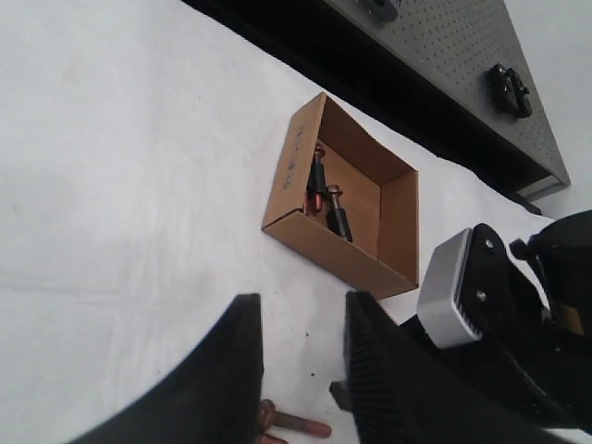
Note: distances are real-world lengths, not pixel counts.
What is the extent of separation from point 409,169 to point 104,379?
1.189ft

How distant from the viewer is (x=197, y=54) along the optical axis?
416mm

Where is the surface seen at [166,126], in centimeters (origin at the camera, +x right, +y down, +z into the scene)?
(-10.3, -6.0, 36.3)

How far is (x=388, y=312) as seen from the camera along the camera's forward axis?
45.7cm

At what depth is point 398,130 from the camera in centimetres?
64.6

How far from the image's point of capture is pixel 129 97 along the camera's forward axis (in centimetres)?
35.0

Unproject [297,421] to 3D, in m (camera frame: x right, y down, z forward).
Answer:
(0.001, 0.157, 0.330)

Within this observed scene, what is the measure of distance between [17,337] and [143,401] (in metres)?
0.22

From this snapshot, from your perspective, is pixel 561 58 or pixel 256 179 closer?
pixel 256 179

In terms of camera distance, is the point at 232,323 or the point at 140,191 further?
the point at 140,191

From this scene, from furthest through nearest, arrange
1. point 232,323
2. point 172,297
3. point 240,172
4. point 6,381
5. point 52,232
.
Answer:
point 240,172 > point 172,297 > point 52,232 > point 6,381 > point 232,323

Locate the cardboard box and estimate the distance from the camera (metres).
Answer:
(319, 239), 0.378 metres

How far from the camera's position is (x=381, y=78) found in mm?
610

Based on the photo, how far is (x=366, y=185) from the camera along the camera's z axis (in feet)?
1.68

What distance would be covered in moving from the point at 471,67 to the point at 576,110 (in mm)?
313

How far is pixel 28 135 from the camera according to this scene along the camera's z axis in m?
0.29

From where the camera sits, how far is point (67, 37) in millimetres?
334

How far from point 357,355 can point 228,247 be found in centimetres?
26.4
